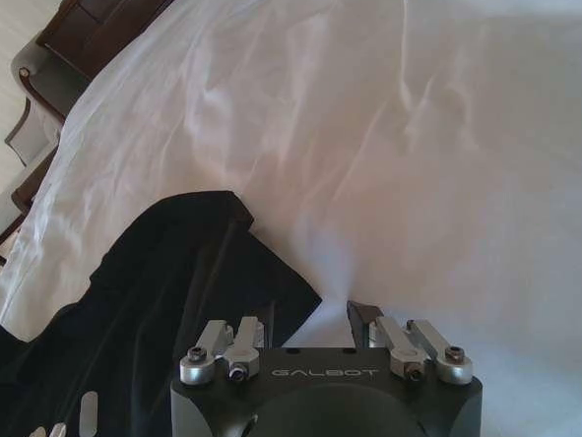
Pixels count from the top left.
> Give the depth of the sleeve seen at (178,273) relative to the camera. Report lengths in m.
0.322 m.
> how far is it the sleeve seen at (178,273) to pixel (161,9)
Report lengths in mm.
That's roughly 2741 mm.
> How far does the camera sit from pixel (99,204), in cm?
Looks like 61.3 cm.
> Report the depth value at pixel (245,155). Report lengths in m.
That's 0.395 m.
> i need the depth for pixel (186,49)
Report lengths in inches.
Maybe 29.2 in.
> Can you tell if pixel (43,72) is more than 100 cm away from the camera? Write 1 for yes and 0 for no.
1
